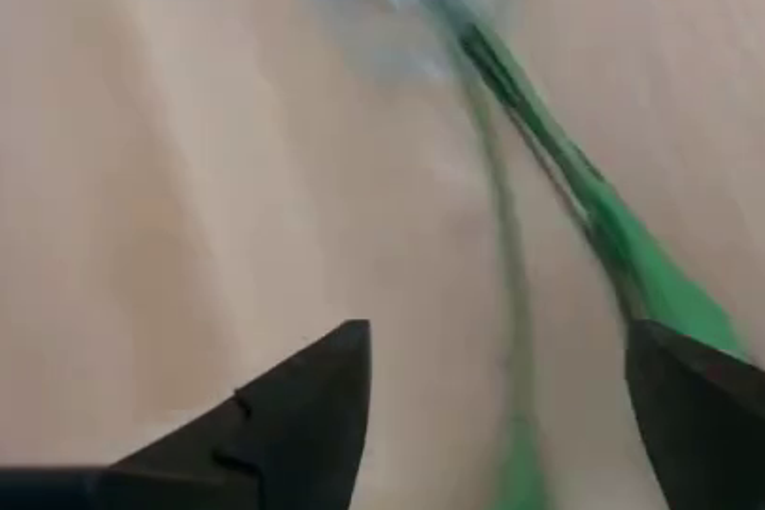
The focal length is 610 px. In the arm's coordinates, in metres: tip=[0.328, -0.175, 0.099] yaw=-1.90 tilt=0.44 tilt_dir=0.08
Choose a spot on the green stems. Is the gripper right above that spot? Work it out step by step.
Green stems: at (558, 163)
Spot straight below the gripper: (522, 306)
Error right in the image ≈ 0.013 m
Error up in the image ≈ 0.050 m
Image right, in the arm's axes = (cos(yaw), sin(yaw)) = (cos(-1.90), sin(-1.90)) = (-0.323, -0.946)
Image up, in the arm's axes = (-sin(yaw), cos(yaw)) = (0.946, -0.323)
Move = error right × image right + error up × image up = 0.013 × (-0.323, -0.946) + 0.050 × (0.946, -0.323) = (0.043, -0.028) m
New position = tip + move = (0.328, -0.175) + (0.043, -0.028) = (0.371, -0.203) m
Distance to move = √(0.043² + (-0.028)²) = 0.051 m
Lined up (within 0.02 m)? 0.051 ≥ 0.02, so no
